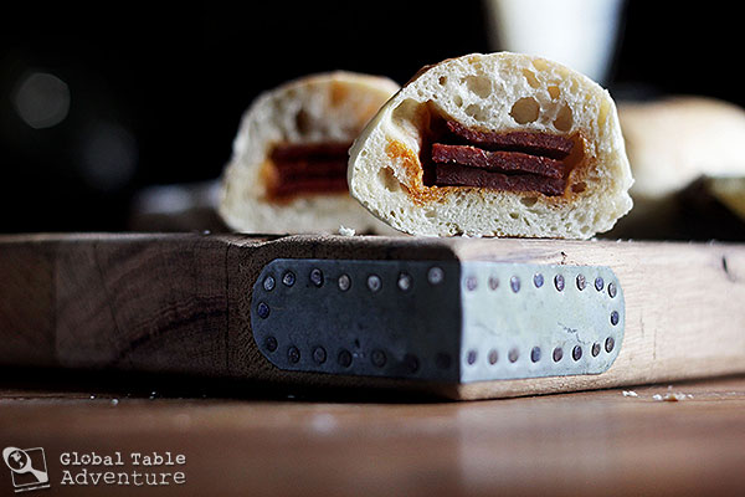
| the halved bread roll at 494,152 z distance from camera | 416 millimeters |
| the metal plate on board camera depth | 364 millimeters |
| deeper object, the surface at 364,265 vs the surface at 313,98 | the surface at 313,98 |
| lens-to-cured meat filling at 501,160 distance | 416 millimeters |
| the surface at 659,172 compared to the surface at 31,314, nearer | the surface at 31,314 |
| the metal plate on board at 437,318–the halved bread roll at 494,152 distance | 72 millimeters |
